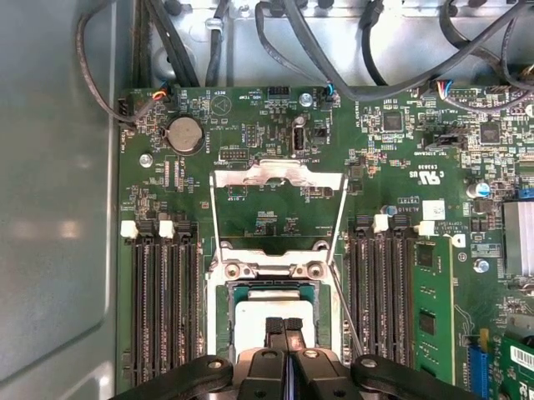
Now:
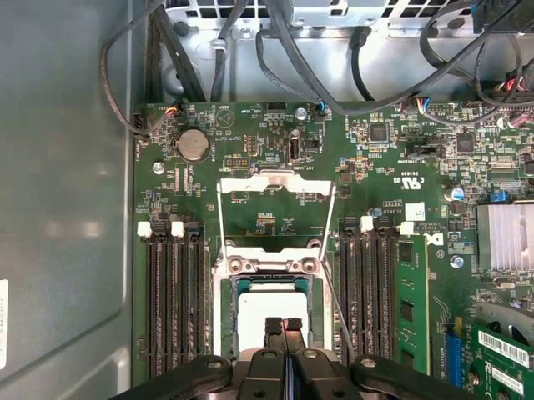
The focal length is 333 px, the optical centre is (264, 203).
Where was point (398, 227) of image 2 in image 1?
[416, 227]
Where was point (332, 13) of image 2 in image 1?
out of view
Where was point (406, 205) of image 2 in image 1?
[424, 202]
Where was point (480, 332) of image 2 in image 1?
[512, 347]
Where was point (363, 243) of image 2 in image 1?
[376, 245]
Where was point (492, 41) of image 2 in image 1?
[520, 18]
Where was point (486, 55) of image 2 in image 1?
[514, 34]
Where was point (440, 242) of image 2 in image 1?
[462, 244]
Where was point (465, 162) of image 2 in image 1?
[490, 154]
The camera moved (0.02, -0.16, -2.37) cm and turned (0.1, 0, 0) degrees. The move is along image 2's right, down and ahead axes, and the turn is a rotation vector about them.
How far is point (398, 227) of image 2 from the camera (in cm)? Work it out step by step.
Match in image 1: (416, 227)
Lens distortion: small
With the camera's turn undone = (416, 227) rotated by (-0.1, 0, 0) degrees = (416, 228)
Parallax in x = 416 - 398 = 18 px
Pixels from centre = 416 - 264 = 152 px
Depth = (focal length * move right - pixels from centre * move ahead) / parallax = (333 * 0.02 - 152 * (-2.37)) / 18 = (6.66 - (-360.24)) / 18 = 366.9 / 18 = 20.4 cm
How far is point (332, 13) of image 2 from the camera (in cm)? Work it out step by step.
Match in image 1: out of view, so can't triangulate
Estimated depth ~ 14.4 cm
